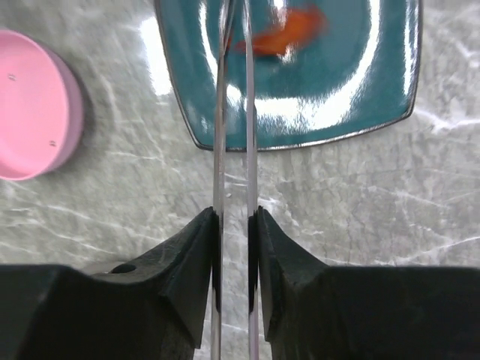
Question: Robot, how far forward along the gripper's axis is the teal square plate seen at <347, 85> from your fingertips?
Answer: It's 11.6 cm.

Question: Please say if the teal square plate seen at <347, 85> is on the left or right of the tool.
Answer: I'd say right.

